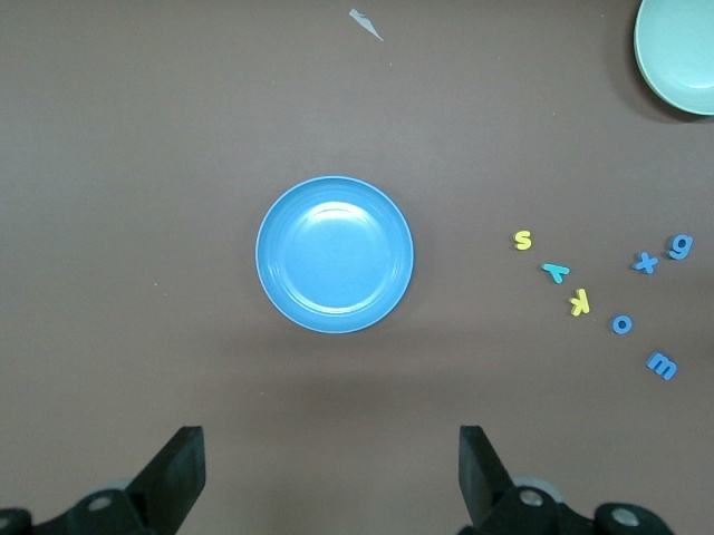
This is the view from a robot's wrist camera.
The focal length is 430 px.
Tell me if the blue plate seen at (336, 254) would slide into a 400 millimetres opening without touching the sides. yes
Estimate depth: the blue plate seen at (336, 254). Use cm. 56.0 centimetres
